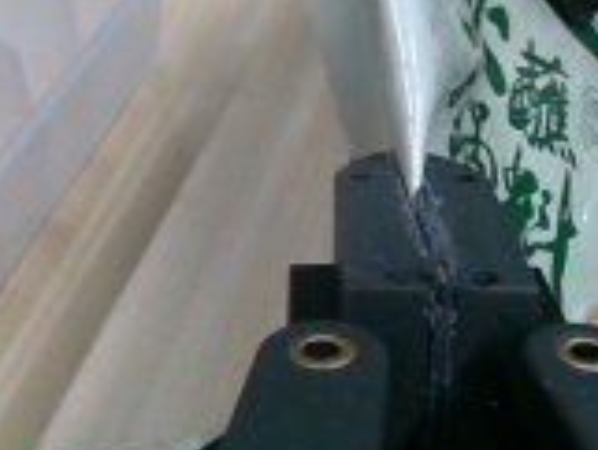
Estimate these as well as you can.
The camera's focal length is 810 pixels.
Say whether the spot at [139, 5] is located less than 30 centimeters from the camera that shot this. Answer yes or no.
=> Yes
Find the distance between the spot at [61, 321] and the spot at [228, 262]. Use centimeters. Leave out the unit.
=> 4.7
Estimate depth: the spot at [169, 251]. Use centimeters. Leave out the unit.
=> 23.1
